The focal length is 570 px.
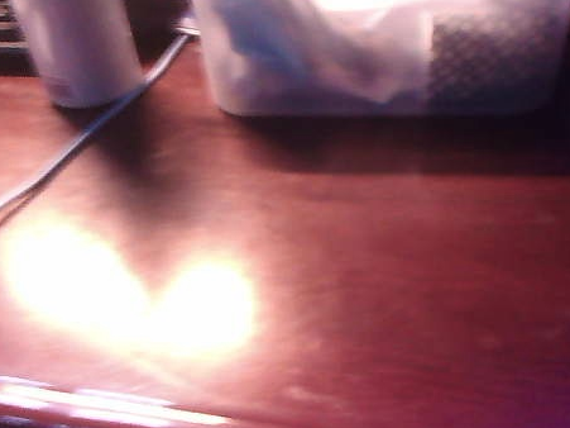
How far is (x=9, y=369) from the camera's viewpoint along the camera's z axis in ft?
0.761

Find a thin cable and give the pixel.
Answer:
[60, 166]

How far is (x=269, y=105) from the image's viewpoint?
1.202 ft

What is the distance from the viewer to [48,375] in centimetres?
22.7

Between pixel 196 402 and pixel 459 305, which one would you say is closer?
pixel 196 402

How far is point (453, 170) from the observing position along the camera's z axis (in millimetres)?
307

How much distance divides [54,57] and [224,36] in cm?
11.4

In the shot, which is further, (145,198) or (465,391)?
(145,198)

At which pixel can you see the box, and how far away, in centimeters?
[381,32], 32.8 centimeters

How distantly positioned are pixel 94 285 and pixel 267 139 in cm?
13.7

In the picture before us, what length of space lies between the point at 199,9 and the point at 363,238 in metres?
0.173

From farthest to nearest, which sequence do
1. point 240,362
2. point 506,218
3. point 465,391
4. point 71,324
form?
point 506,218
point 71,324
point 240,362
point 465,391

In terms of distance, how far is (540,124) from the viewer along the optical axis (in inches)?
13.17

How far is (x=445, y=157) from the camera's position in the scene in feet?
1.043

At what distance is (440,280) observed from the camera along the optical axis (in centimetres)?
24.5

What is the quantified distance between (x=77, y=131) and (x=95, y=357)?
190 millimetres

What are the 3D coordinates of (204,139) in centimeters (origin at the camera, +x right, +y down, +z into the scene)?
(-4.9, -4.5, 35.7)

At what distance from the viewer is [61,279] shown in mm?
271

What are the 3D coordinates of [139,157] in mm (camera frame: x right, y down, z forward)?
(-85, -33, 348)
